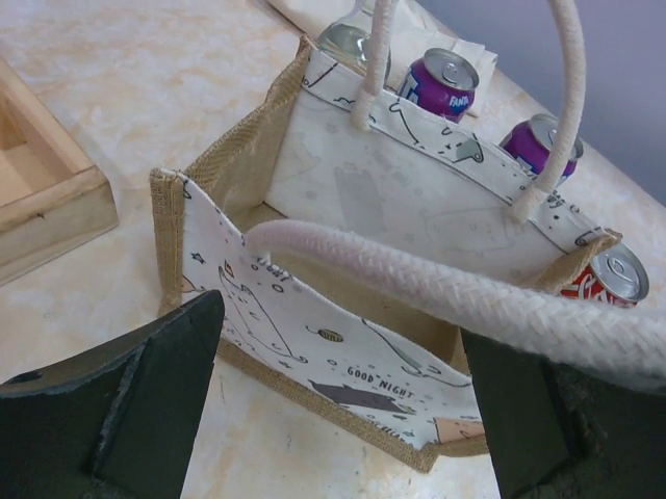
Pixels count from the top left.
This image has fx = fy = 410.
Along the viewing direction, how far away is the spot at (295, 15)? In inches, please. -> 19.0 in.
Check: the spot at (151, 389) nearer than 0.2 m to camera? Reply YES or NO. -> YES.
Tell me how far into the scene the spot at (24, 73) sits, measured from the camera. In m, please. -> 0.347 m.
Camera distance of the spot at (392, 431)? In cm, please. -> 28.0 cm.
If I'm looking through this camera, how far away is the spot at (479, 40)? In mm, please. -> 664 mm.
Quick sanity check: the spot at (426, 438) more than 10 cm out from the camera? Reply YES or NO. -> YES.
